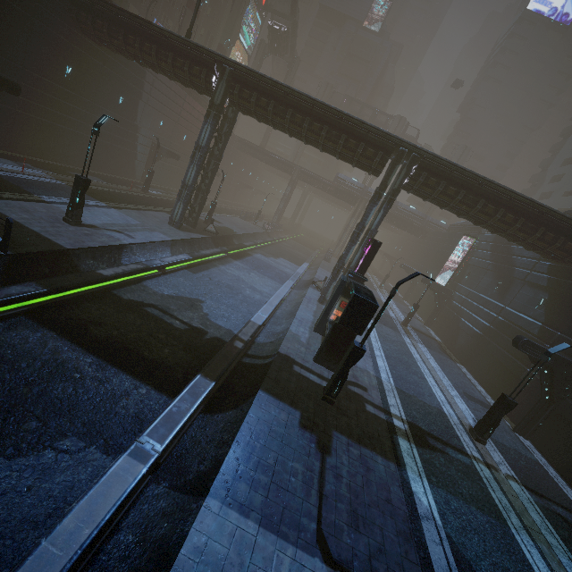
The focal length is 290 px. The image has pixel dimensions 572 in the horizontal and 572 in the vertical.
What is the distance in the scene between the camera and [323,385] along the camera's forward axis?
11547 millimetres

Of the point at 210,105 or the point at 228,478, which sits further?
the point at 210,105

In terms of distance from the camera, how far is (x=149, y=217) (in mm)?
22469

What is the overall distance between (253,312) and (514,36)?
9095 cm

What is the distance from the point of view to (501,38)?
6950 cm

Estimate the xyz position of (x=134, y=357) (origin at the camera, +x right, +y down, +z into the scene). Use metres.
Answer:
(-5.23, 2.45, 9.87)

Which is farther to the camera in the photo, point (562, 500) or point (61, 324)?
point (562, 500)

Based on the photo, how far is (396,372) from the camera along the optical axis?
53.6 ft

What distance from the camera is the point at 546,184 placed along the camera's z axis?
165ft

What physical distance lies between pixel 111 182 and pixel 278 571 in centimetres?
3169

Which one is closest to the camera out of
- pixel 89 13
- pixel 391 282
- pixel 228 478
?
pixel 228 478

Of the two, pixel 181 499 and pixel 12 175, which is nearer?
pixel 181 499

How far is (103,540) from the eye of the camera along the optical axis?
5.19 m

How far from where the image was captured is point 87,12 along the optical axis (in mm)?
20453

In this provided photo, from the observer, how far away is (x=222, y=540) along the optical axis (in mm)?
5203

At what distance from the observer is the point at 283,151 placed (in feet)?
255

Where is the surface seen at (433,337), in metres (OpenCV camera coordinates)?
(15.33, 5.33, 29.64)

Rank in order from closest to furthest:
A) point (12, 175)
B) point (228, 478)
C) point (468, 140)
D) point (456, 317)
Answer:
1. point (228, 478)
2. point (12, 175)
3. point (456, 317)
4. point (468, 140)

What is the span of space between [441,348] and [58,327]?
2830 cm

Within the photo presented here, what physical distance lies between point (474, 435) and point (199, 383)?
498 inches

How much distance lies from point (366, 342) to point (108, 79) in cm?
3165

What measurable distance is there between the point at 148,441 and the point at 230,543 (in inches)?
111

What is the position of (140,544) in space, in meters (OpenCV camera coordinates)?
(-2.69, 4.79, 5.29)
